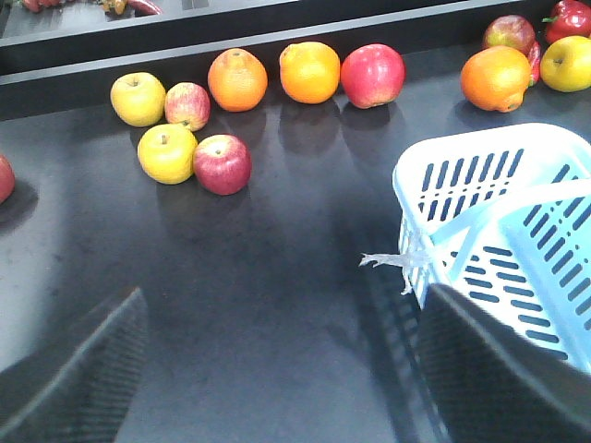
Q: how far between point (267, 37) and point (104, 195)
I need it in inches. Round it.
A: 14
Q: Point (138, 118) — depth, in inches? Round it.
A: 27
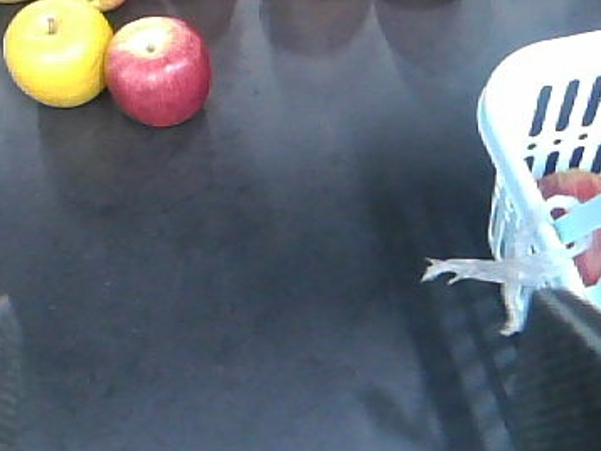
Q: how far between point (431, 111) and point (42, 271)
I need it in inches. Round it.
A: 12
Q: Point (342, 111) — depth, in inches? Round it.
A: 25
